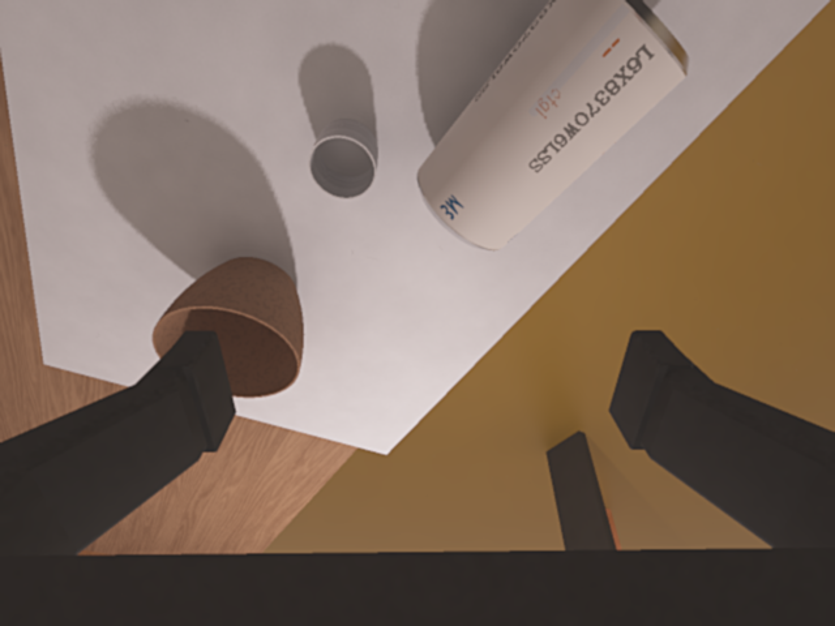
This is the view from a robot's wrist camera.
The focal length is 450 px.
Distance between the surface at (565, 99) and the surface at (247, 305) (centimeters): 20.8 cm
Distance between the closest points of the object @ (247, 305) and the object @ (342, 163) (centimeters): 8.0 cm
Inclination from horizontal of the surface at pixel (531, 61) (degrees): 61°
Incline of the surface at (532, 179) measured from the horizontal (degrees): 5°
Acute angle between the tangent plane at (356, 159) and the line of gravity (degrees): 90°
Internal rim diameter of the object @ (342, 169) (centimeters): 3.6 cm
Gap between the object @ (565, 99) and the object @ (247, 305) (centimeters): 12.2 cm
